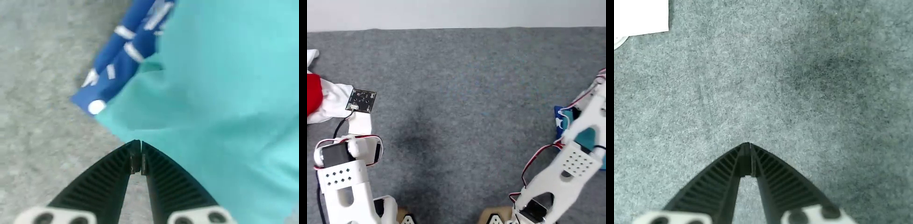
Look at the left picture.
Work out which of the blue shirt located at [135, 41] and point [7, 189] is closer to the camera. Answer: The blue shirt located at [135, 41]
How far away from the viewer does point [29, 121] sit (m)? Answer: Approximately 0.176 m
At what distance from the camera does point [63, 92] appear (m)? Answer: Approximately 0.165 m
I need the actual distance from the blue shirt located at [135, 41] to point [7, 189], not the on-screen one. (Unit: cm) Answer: Approximately 19.3 cm
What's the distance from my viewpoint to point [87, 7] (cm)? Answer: Approximately 14.2 cm
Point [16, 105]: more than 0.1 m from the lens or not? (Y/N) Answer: Y
